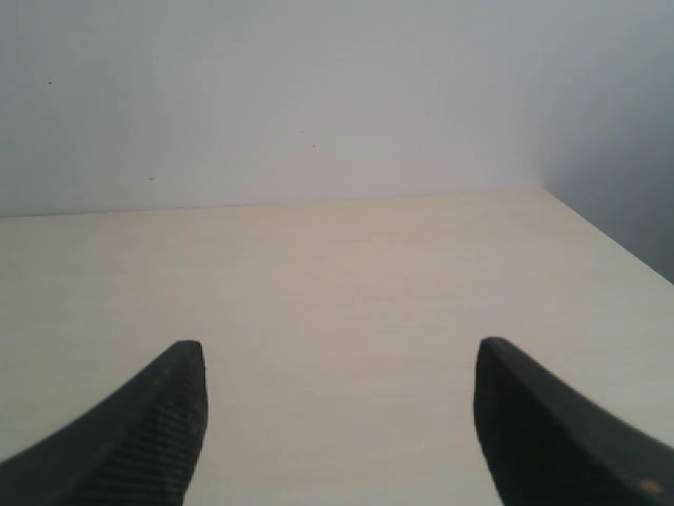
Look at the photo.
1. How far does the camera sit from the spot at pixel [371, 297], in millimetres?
Approx. 497 millimetres.
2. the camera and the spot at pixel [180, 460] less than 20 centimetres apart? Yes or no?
Yes.
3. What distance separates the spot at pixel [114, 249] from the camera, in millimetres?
Approx. 587 millimetres.
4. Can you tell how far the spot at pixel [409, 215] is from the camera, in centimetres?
Approx. 66.5 centimetres.
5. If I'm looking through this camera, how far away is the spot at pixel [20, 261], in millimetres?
Approx. 561 millimetres.
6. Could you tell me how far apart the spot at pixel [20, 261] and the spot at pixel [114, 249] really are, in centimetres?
Approx. 9.3 centimetres.
